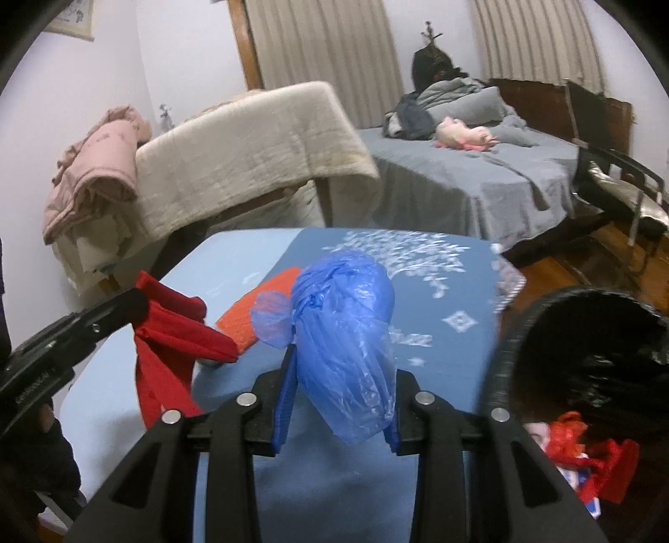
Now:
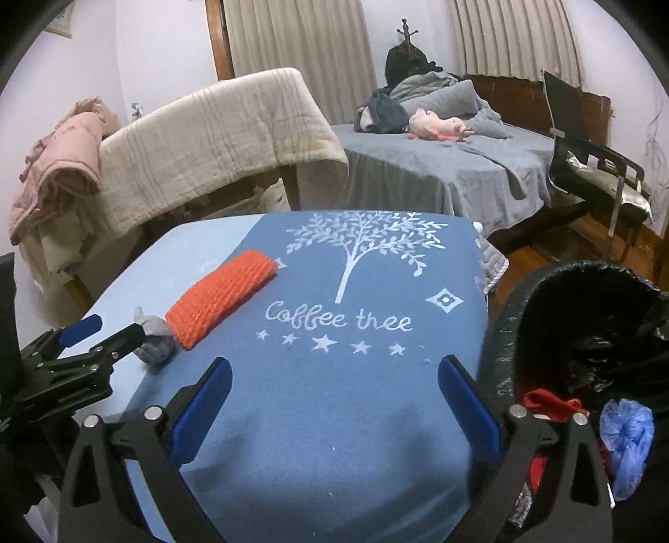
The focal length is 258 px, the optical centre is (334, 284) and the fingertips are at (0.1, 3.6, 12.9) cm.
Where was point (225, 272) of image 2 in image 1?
[270, 286]
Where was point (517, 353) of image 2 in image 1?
[516, 370]
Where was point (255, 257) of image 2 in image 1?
[297, 274]
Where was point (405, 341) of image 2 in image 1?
[425, 355]
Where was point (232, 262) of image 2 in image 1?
[275, 276]
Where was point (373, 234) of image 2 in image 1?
[402, 256]
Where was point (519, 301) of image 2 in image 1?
[523, 325]
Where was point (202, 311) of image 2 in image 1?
[251, 321]
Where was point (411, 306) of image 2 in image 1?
[431, 325]
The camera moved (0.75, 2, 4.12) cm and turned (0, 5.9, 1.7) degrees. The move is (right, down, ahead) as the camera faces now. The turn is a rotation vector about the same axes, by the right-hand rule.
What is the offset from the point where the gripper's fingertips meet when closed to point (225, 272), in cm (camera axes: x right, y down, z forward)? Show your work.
Match in image 1: (270, 286)
Lens distortion: too large to triangulate
Depth ≈ 26.4 cm
Right of the camera ≈ -12.0 cm
Down from the camera ≈ -1.4 cm
Offset = (right, down, depth) − fingertips = (-12.0, -1.4, 26.4) − (0.1, 3.6, 12.9) = (-12.1, -5.0, 13.5) cm
Between the fingers? no
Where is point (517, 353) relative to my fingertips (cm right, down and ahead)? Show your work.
Match in image 1: (516, 370)
Lens distortion: too large to triangulate
Depth ≈ 14.1 cm
Right of the camera ≈ 12.6 cm
Down from the camera ≈ 4.8 cm
Offset = (right, down, depth) − fingertips = (12.6, 4.8, 14.1) − (0.1, 3.6, 12.9) = (12.5, 1.2, 1.2) cm
Between the fingers? no
